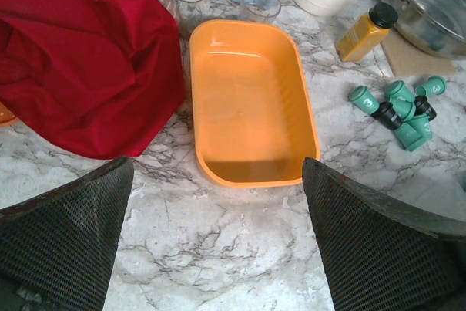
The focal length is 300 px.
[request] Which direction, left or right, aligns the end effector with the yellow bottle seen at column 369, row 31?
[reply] Right.
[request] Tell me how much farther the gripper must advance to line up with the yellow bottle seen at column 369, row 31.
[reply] Approximately 34 cm.
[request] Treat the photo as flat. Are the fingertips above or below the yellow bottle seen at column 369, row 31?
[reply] Below.
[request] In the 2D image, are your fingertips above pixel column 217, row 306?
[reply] Yes.
